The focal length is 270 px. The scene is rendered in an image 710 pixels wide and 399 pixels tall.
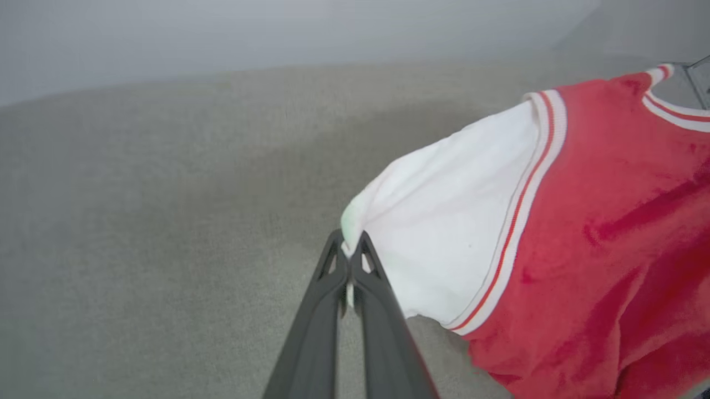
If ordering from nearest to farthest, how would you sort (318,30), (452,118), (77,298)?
(77,298) < (452,118) < (318,30)

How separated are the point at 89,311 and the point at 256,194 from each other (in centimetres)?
15.3

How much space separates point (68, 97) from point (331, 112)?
252 millimetres

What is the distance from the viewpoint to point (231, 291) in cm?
22.1

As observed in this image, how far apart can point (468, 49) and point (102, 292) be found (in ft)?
2.103

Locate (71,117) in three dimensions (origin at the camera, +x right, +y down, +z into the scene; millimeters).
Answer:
(-261, -69, 240)

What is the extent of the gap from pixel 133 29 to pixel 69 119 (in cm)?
16.4

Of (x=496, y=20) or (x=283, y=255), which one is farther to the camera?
(x=496, y=20)

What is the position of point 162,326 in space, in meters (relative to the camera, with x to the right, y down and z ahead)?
(-0.148, 0.105, 0.206)

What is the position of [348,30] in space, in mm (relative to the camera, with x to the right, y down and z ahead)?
(-7, -247, 416)

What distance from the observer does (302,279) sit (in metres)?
0.234

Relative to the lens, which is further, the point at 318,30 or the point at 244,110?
the point at 318,30

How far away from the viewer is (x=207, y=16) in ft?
1.110

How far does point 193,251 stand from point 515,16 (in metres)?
0.607

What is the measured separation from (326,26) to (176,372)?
0.440 metres

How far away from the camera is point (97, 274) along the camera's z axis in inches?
8.15

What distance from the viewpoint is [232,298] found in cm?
22.0

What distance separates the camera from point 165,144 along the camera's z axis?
0.246 metres

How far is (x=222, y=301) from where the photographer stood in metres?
0.218

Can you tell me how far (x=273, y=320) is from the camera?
0.727 ft

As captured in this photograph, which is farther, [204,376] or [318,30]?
[318,30]

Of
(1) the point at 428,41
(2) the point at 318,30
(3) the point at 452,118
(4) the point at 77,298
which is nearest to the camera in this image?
(4) the point at 77,298

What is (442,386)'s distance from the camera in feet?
0.777
